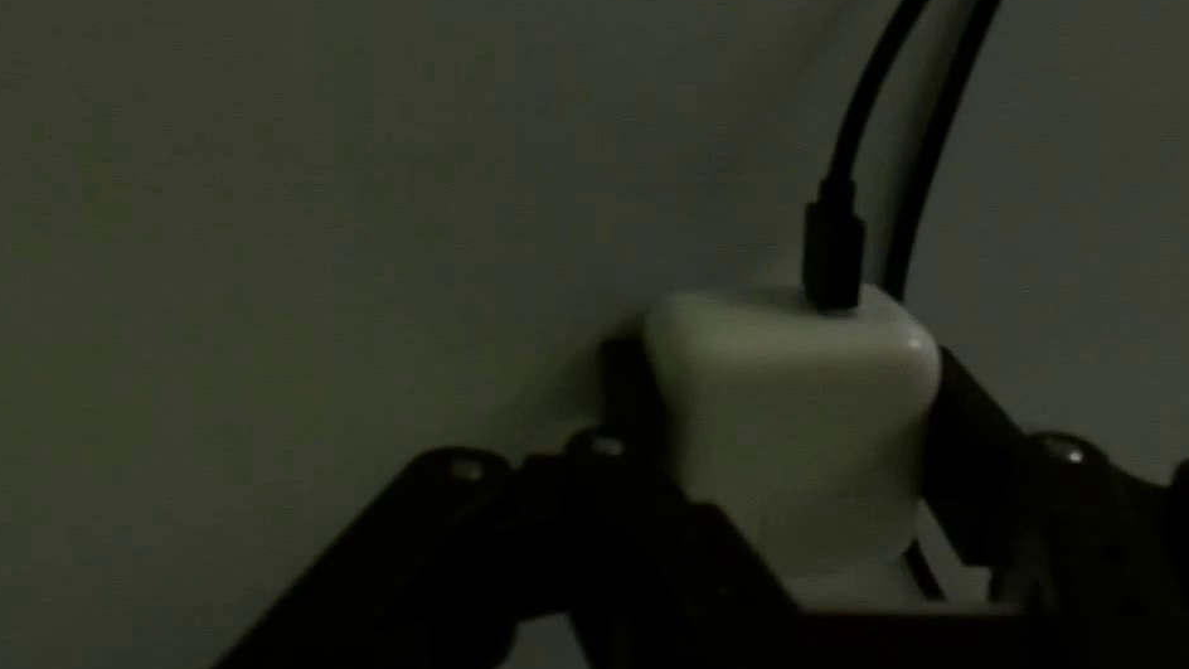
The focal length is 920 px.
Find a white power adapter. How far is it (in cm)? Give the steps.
Pixel: (796, 420)
Edge pixels: (670, 449), (921, 439)
Size in pixels = √((921 - 670)² + (449 - 439)²) = 251 px
Real size ≈ 3.9 cm
Depth = focal length · real size / size in pixels = 920 · 3.9 / 251 = 14.3 cm
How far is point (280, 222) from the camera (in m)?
0.150
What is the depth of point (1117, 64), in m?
0.160
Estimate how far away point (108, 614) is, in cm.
17.3
